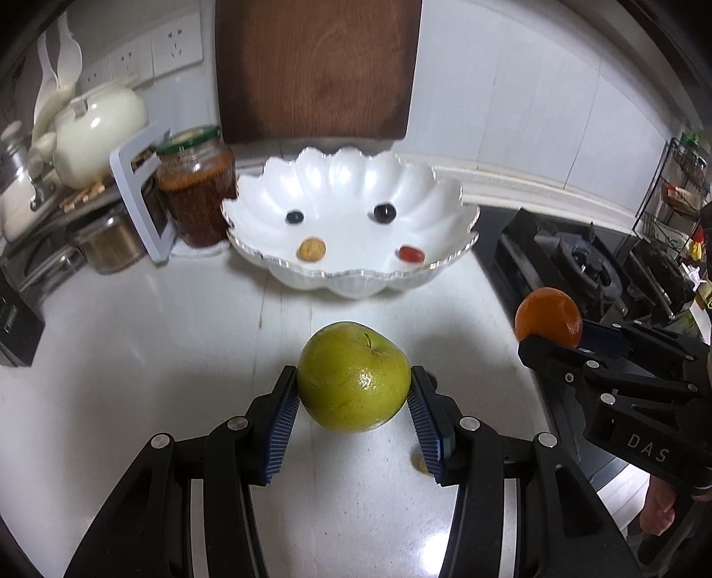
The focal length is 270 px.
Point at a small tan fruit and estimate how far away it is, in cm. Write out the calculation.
Location: (310, 249)
Endpoints: (299, 245), (324, 254)
Size in pixels = √((324 − 299)² + (254 − 245)²) = 27 px
True size ≈ 2.8 cm
Distance = focal length × true size ÷ size in pixels = 270 × 2.8 ÷ 27 = 28.0 cm
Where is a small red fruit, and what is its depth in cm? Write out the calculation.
Location: (410, 254)
Endpoints: (397, 252), (424, 257)
Size in pixels = √((424 − 397)² + (257 − 252)²) = 27 px
True size ≈ 3.0 cm
Distance = focal length × true size ÷ size in pixels = 270 × 3.0 ÷ 27 = 30.0 cm
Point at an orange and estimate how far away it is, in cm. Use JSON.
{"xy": [548, 316], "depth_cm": 12.0}
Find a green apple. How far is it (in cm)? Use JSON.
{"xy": [354, 376], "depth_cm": 9.3}
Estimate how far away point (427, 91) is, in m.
0.309
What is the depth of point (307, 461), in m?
0.172
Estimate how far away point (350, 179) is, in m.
0.380
